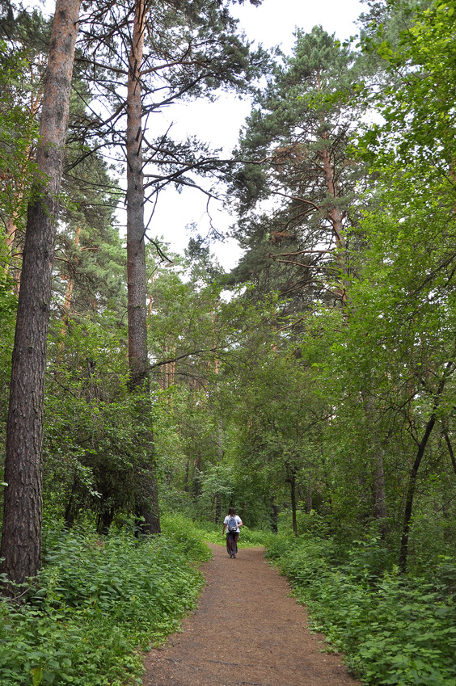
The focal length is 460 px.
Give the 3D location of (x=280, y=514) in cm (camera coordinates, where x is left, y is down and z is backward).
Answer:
(-287, 943, -2558)

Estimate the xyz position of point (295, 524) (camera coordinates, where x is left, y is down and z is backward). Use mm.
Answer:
(-2372, 6391, -16328)

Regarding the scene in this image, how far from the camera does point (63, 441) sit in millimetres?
7074

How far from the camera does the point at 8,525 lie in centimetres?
516

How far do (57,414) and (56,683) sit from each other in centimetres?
425

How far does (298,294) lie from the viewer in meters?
17.2

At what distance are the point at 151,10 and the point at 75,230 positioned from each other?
535 inches

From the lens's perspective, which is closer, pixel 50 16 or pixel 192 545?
pixel 50 16

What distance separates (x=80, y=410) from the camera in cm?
777

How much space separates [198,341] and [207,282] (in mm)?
1581

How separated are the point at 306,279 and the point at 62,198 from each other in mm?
9900

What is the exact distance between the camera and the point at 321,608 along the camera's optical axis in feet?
24.0

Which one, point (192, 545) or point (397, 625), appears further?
point (192, 545)

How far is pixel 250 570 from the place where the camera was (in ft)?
40.8

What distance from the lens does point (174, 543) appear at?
10859 millimetres

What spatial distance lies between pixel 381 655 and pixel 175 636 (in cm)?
255

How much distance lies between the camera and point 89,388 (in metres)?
8.73

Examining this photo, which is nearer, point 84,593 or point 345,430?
point 84,593

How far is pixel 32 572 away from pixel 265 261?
473 inches

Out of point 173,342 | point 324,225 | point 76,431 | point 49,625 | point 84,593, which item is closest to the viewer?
point 49,625

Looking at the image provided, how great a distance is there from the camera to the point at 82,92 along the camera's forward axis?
1139 centimetres

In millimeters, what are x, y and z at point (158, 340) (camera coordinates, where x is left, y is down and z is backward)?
(1963, -69, -13195)

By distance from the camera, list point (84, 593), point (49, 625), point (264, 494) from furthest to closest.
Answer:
point (264, 494) > point (84, 593) > point (49, 625)
